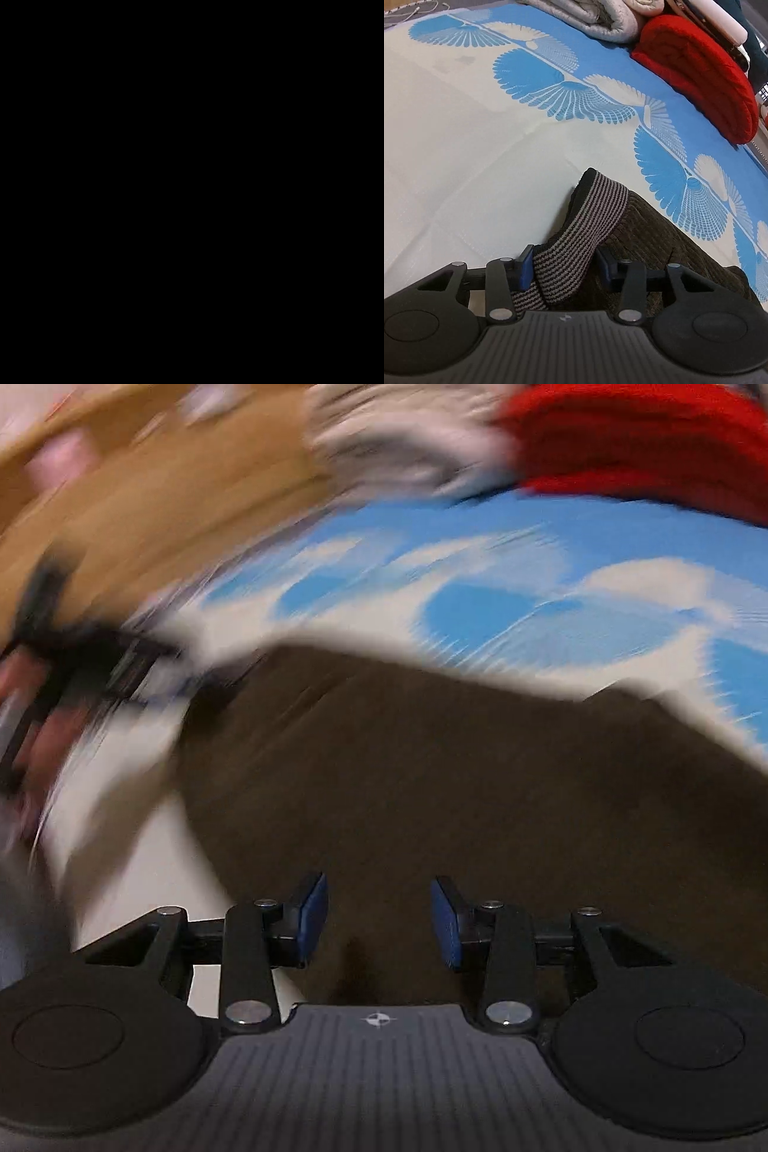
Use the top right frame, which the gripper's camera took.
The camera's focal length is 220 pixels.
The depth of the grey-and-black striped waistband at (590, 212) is 0.164 meters.
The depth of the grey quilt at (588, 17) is 0.574 meters.
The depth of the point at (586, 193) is 0.176 meters.
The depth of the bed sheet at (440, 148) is 0.201 meters.
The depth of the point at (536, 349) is 0.045 meters.
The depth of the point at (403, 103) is 0.204 meters.
